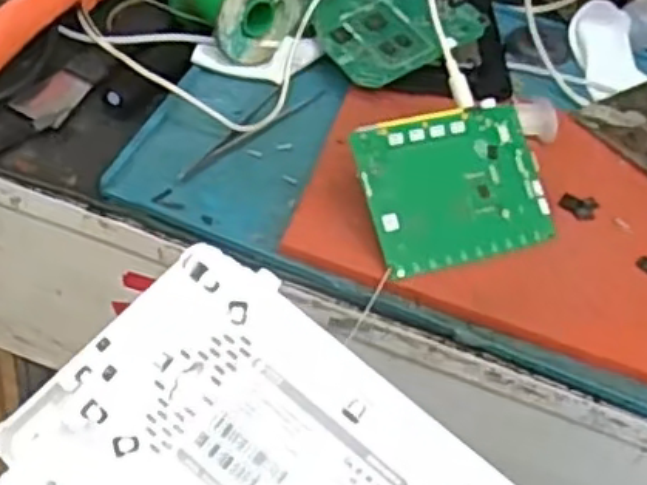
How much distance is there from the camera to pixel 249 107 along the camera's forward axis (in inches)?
21.53

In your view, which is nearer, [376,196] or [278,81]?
[376,196]

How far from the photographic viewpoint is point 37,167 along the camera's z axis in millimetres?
490

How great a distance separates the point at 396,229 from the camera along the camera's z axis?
0.468 metres

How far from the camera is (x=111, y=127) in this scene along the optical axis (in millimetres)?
523

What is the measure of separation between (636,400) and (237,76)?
298 millimetres

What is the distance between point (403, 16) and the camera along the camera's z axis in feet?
1.947

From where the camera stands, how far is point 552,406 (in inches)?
18.46

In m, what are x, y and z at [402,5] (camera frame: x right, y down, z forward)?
(0.052, -0.157, 0.600)

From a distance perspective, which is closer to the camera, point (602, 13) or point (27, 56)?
point (27, 56)

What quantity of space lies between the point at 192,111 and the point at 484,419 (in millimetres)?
250

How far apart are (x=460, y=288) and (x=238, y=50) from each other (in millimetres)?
209

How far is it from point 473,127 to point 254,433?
285 millimetres

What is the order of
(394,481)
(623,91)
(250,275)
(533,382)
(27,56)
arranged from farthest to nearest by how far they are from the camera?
(623,91) → (27,56) → (533,382) → (250,275) → (394,481)

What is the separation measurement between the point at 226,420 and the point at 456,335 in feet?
0.696

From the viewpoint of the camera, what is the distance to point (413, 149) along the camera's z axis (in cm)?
48.5

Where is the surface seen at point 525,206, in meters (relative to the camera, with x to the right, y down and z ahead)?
(0.112, -0.020, 0.509)

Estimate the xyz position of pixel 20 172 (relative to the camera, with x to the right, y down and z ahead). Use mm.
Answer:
(-167, -39, 482)

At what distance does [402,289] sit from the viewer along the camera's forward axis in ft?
1.529

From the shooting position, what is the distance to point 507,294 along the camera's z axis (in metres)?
0.483

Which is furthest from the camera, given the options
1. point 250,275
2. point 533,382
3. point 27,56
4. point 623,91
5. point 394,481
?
point 623,91

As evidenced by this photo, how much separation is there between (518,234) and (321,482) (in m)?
0.269

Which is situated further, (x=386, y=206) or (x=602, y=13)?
(x=602, y=13)
